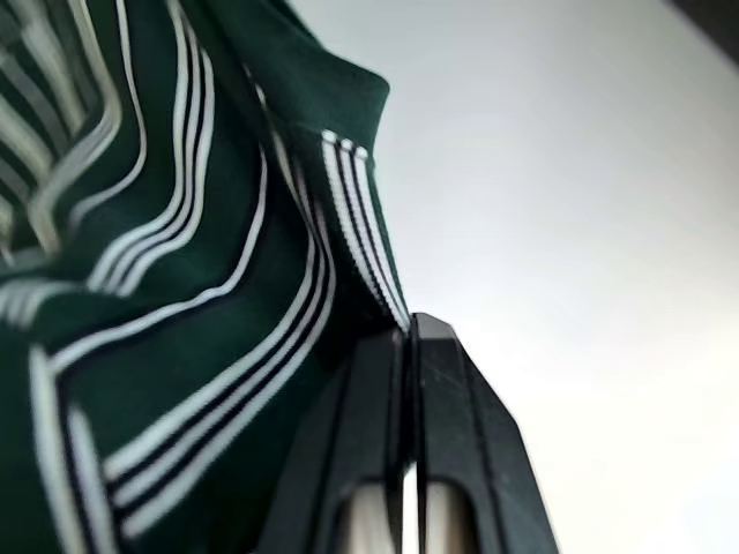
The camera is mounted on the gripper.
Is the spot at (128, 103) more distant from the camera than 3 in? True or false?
True.
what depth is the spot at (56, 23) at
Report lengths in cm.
14.4 cm.
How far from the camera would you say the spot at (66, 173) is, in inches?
5.5 in.
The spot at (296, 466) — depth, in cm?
5.7 cm.
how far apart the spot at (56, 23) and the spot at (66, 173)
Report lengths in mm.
68 mm.
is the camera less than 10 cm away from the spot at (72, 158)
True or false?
False.
